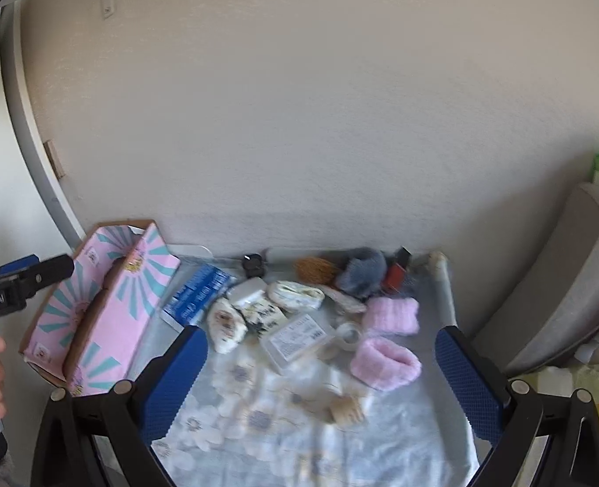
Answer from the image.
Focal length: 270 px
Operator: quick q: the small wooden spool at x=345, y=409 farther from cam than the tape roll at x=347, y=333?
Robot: Nope
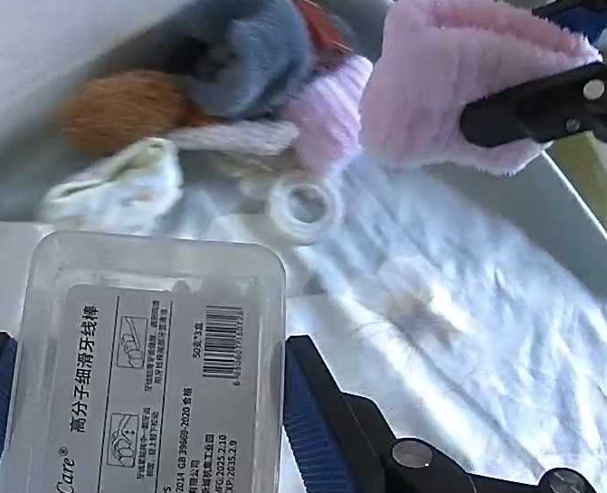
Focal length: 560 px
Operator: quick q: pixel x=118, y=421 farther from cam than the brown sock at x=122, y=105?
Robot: Nope
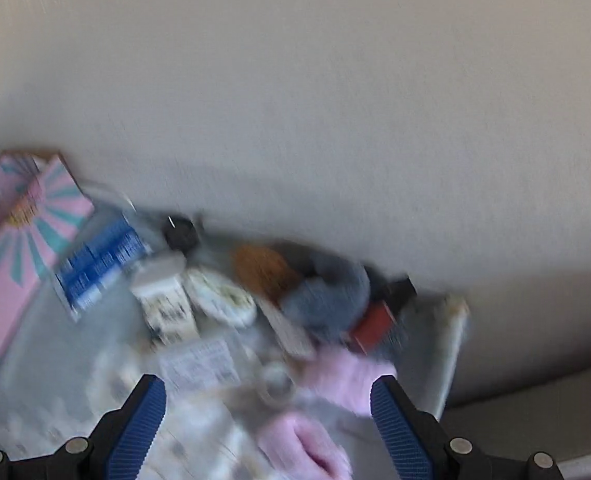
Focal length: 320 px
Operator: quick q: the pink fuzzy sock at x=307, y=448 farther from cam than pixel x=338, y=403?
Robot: Nope
